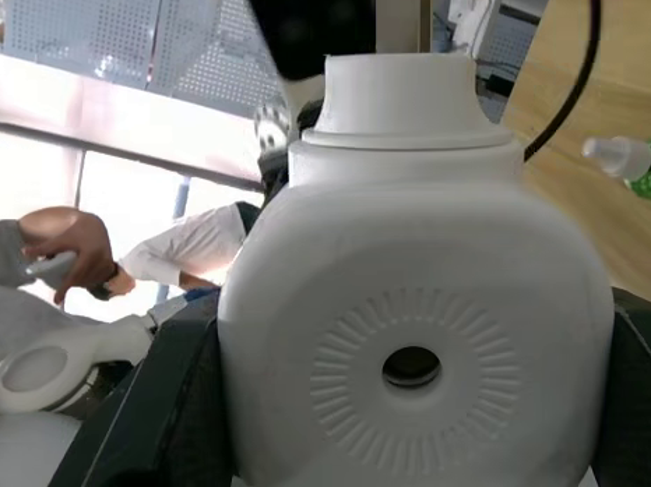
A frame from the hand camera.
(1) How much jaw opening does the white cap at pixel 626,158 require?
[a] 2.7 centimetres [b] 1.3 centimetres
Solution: a
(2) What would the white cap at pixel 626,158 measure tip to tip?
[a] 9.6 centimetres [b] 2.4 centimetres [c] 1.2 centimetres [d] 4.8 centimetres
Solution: d
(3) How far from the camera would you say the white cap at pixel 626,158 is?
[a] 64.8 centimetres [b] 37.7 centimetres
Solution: b
